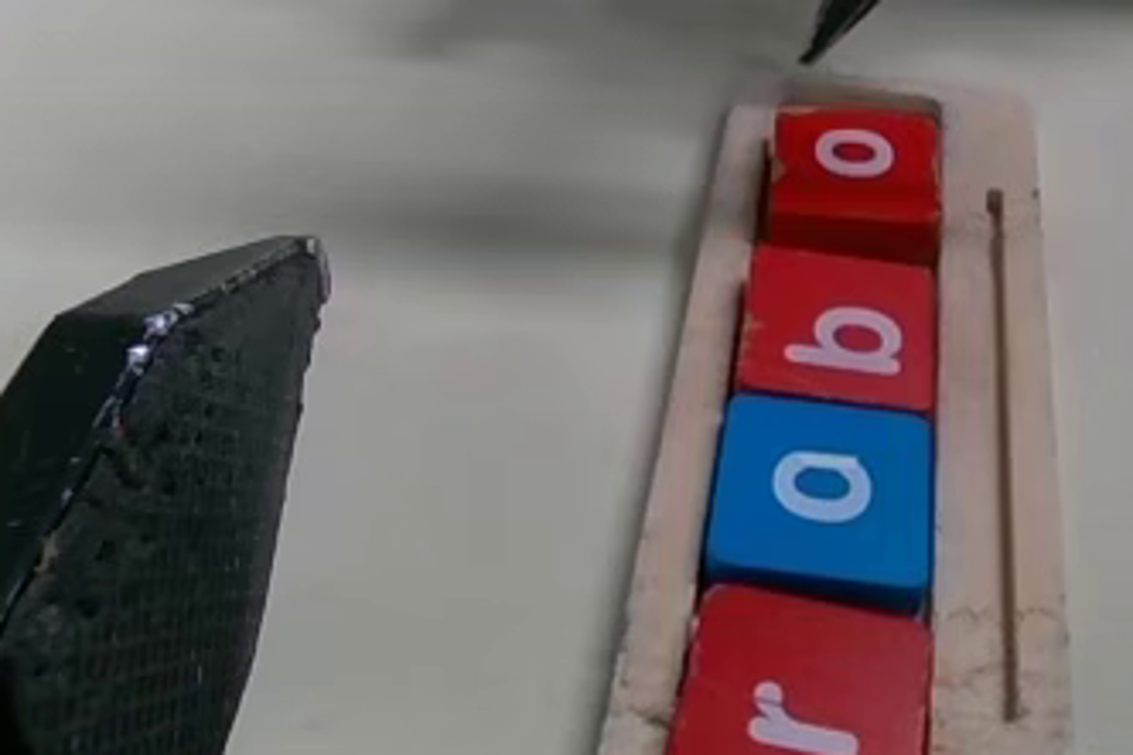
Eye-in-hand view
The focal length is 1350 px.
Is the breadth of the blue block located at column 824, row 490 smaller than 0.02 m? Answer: No
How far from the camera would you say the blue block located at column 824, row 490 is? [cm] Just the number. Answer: 19.8
